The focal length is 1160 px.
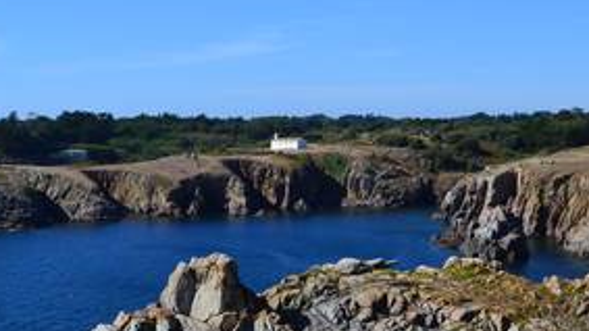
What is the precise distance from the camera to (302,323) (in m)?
57.2

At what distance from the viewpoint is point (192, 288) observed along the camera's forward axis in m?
59.1

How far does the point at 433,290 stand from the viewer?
5740 centimetres

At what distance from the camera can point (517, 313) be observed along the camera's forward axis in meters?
54.7

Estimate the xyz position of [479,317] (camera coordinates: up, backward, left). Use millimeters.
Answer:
(-7164, -54072, -8725)

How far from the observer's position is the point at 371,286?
5775 centimetres

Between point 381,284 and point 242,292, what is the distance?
23.0 feet

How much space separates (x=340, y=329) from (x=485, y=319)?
23.5 feet

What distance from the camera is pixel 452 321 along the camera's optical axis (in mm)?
54082

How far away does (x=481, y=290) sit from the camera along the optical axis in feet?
191

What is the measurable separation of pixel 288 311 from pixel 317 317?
1.72 m

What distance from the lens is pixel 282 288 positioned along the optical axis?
6007cm

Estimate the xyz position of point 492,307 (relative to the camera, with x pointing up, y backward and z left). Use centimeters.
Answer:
(-682, -5521, -951)

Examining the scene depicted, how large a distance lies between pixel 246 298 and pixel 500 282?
13.3 meters

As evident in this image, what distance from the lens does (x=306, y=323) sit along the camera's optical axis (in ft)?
188

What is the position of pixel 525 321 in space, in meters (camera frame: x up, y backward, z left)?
(-7.34, -53.86, -10.86)

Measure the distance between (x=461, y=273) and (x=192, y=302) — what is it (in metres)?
14.3
